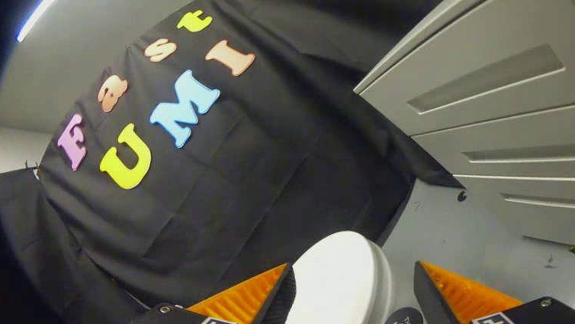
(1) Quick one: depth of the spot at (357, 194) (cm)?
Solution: approximately 112.6 cm
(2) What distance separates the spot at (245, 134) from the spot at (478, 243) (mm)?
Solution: approximately 1054 mm
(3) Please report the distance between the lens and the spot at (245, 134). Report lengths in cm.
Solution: approximately 116.4 cm
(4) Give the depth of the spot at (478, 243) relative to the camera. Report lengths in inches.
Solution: approximately 20.1 in
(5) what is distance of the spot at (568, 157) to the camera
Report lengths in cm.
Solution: approximately 10.9 cm
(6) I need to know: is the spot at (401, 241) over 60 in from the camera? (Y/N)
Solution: N
